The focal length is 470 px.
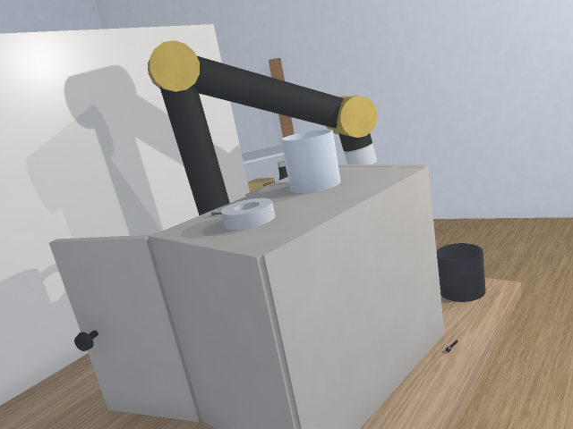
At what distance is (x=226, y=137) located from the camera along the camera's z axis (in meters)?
1.201

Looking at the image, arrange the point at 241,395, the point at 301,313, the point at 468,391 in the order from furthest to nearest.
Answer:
the point at 468,391, the point at 241,395, the point at 301,313

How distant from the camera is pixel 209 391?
0.638m

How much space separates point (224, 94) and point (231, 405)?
0.565 meters

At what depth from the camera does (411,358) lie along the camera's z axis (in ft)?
2.279

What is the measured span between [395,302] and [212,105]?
72.6cm

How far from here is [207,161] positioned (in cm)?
91.3

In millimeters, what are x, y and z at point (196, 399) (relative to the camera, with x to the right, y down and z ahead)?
(-128, 265, 675)

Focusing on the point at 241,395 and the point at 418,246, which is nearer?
the point at 241,395

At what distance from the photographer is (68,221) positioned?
0.903 m

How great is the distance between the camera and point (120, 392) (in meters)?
0.723

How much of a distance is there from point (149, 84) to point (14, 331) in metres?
0.548

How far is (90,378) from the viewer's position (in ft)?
2.797

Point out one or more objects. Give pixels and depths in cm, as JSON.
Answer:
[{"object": "mug", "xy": [311, 161], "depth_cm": 65.3}]

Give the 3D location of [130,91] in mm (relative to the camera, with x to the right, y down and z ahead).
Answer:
(-324, -256, 990)

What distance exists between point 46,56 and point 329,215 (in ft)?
2.098

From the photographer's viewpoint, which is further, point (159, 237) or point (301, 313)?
point (159, 237)

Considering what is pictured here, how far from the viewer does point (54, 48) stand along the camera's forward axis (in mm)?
869
